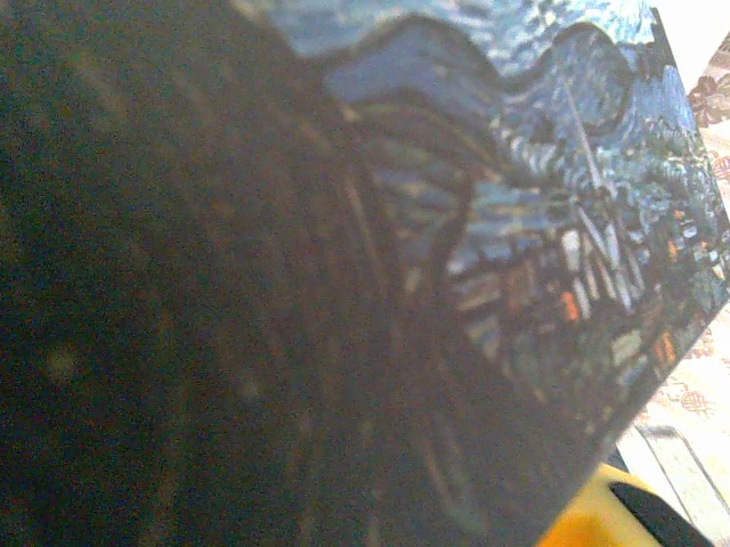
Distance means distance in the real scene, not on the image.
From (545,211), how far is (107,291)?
5.3cm

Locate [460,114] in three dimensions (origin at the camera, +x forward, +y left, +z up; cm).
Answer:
(5.6, -1.2, 2.0)

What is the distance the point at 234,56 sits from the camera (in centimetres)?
4.3

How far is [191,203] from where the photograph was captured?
4.0cm

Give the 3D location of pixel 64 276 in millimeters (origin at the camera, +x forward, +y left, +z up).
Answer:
(35, 24, 0)

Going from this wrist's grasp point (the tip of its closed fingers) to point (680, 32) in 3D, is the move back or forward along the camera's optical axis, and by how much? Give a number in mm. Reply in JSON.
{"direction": "forward", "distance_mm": 305}

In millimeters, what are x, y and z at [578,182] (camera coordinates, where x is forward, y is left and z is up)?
(67, -32, 14)

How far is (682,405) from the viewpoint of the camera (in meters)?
0.586

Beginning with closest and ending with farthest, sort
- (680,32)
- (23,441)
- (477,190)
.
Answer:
(23,441) < (477,190) < (680,32)

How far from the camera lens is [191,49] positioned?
4.1 cm

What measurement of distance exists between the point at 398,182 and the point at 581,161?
0.117 feet

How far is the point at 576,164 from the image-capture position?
0.222ft

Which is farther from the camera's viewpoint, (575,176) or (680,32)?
(680,32)

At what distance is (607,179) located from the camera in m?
0.072

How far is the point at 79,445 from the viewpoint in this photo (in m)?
0.034

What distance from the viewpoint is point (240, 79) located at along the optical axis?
0.141 feet

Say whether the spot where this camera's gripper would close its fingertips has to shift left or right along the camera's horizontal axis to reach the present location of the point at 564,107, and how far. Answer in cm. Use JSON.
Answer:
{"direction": "right", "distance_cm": 2.8}

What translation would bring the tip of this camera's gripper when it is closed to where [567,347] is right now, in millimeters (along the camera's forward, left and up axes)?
(-36, -24, 25)

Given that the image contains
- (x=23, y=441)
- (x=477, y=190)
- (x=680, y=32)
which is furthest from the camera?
(x=680, y=32)

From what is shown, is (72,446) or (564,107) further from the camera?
(564,107)

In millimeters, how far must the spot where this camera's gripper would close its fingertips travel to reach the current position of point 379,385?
53

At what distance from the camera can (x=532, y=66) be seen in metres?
0.066

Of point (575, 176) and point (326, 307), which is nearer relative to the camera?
point (326, 307)

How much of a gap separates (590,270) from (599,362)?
0.043ft

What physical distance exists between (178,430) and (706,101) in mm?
735

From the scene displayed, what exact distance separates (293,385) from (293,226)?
1.5cm
